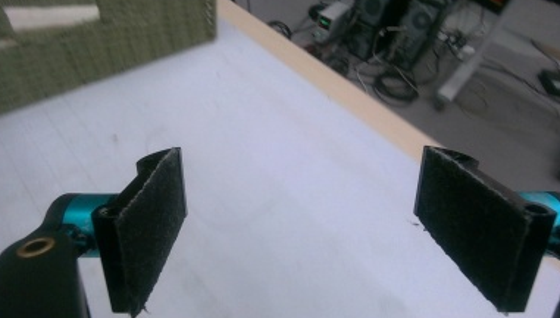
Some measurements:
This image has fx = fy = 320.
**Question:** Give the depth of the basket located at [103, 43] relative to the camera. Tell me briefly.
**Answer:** Depth: 355 mm.

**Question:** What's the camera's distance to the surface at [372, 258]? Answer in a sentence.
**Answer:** It's roughly 293 mm from the lens.

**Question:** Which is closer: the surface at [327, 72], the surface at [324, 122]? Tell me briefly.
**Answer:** Looks like the surface at [324, 122].

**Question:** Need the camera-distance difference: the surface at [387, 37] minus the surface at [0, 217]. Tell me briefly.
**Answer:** By about 1329 mm.

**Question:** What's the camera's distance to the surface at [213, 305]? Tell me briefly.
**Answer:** 248 mm, roughly.

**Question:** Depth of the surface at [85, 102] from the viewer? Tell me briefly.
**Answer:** 355 mm or so.

